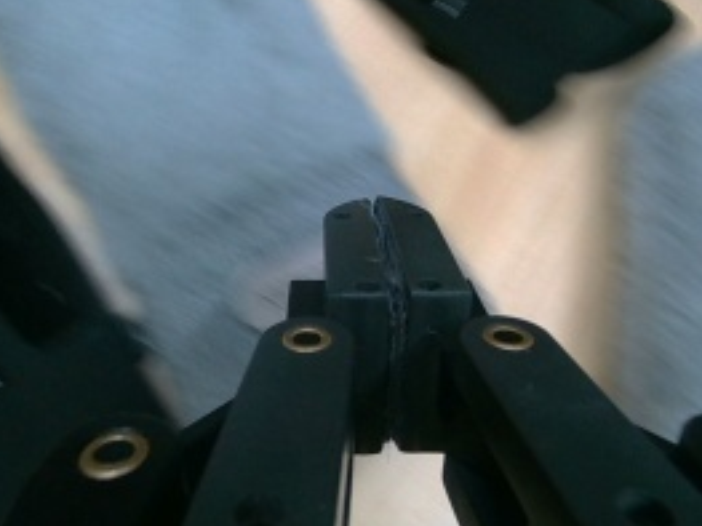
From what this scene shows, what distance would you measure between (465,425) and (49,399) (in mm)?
108

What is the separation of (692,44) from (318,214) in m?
0.164

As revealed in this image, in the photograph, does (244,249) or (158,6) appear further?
(158,6)

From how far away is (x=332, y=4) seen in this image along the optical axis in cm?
21.1

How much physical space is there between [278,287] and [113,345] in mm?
48

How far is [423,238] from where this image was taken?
10.0cm

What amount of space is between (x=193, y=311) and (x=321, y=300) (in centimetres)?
8.3

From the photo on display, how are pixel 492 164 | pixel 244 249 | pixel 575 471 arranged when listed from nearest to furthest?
1. pixel 575 471
2. pixel 244 249
3. pixel 492 164

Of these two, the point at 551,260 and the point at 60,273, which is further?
the point at 551,260

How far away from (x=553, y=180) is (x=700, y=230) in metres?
0.046

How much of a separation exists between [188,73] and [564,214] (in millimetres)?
132

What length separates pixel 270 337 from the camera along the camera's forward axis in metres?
0.077

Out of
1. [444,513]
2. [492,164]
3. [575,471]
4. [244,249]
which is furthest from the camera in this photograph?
[492,164]

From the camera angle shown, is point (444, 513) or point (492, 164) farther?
point (492, 164)

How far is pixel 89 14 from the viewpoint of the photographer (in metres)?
0.193

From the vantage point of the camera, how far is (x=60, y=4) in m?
0.193

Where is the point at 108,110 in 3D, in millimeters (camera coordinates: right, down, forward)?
(-78, -49, 182)

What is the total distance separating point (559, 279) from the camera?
18.2 cm

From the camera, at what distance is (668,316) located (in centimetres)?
17.0

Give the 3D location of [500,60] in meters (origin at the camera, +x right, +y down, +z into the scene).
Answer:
(0.049, -0.067, 0.192)

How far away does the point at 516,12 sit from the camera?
195mm

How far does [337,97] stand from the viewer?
19.5 cm

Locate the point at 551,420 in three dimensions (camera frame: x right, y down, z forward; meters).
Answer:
(0.021, 0.017, 0.062)
